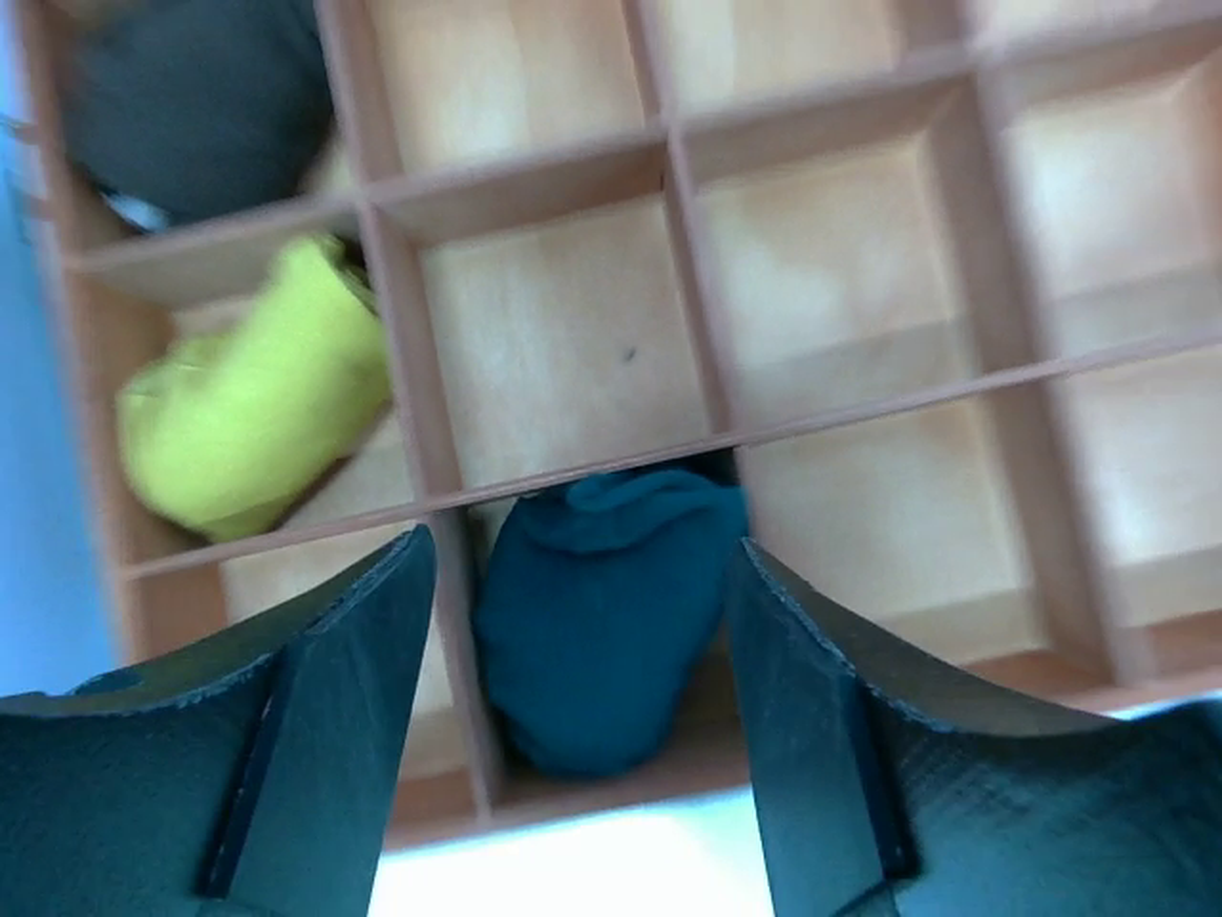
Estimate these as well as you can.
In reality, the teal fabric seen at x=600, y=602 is 63 millimetres wide.
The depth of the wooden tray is 237 millimetres.
